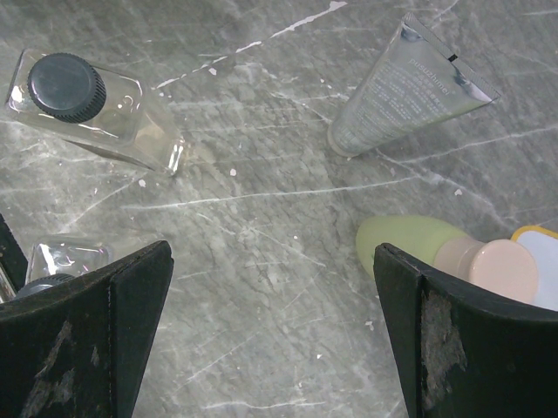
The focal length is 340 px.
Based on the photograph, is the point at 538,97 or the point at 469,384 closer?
the point at 469,384

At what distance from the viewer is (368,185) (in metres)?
0.39

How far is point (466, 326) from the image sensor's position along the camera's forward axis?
0.255 ft

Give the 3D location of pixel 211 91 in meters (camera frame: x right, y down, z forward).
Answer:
(-0.080, -0.124, 0.370)

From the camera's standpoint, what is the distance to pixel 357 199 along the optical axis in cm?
39.0

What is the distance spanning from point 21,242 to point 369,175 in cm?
37.1

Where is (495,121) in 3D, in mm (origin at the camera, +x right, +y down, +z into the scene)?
(259, -105, 419)

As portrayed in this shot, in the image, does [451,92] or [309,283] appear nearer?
[451,92]

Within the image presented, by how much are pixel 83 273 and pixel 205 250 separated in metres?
0.17

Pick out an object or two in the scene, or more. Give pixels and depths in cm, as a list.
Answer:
- grey tube (405, 87): 23.6 cm
- yellow-green bottle (410, 239): 27.7 cm

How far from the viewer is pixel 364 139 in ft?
1.03

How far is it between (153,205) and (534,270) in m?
0.33

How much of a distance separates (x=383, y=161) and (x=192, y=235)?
23.0 centimetres

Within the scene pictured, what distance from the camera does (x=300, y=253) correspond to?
37.8 cm

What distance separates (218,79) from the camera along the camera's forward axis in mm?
372

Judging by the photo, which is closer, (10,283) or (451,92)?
(451,92)

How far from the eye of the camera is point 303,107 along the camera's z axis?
0.38 meters

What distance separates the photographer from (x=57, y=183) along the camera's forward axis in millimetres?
345
